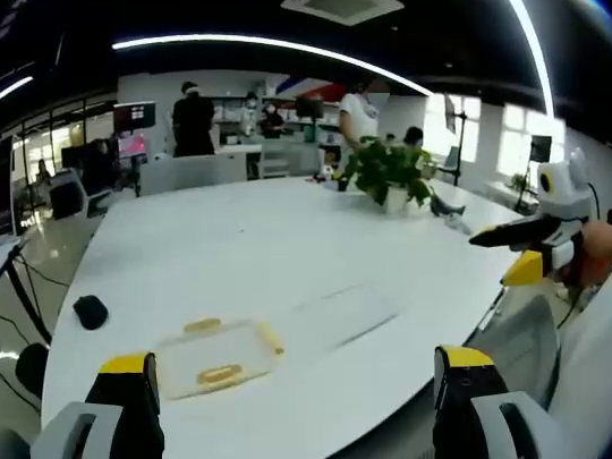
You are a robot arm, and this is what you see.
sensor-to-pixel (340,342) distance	34.4 cm
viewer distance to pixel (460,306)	42.1 cm
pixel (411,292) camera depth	46.7 cm
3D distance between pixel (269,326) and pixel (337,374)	13.6 cm
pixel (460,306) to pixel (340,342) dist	29.1 cm
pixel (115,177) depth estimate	193.4 cm
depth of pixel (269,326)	36.4 cm
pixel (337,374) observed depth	28.8 cm
